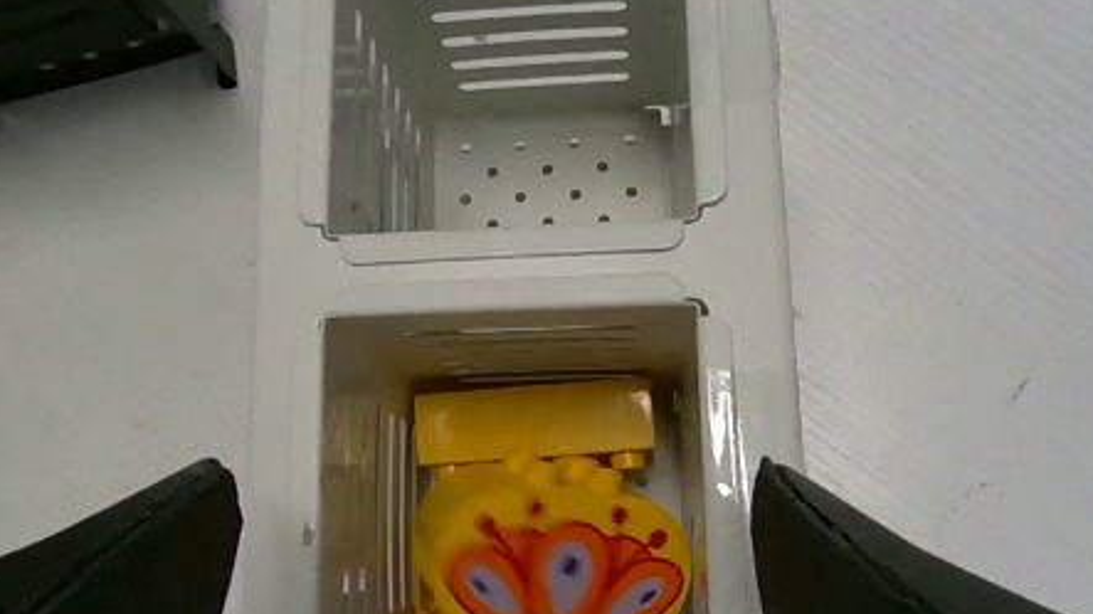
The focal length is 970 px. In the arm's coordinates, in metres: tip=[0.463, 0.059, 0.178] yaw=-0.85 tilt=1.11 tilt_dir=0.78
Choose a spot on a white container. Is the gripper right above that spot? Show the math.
White container: at (519, 55)
Spot straight below the gripper: (545, 526)
Offset right in the picture ≈ -0.011 m
Offset up in the picture ≈ 0.132 m
Picture right, in the arm's axes = (cos(yaw), sin(yaw)) = (cos(-0.85), sin(-0.85)) = (0.660, -0.751)
Picture up, in the arm's axes = (-sin(yaw), cos(yaw)) = (0.751, 0.660)
Move = offset right × picture right + offset up × picture up = -0.011 × (0.660, -0.751) + 0.132 × (0.751, 0.660) = (0.092, 0.095) m
Target = tip + move = (0.463, 0.059) + (0.092, 0.095) = (0.555, 0.154) m
Length of the move = √(0.092² + 0.095²) = 0.132 m
Lined up (within 0.02 m)? 0.132 ≥ 0.02, so no
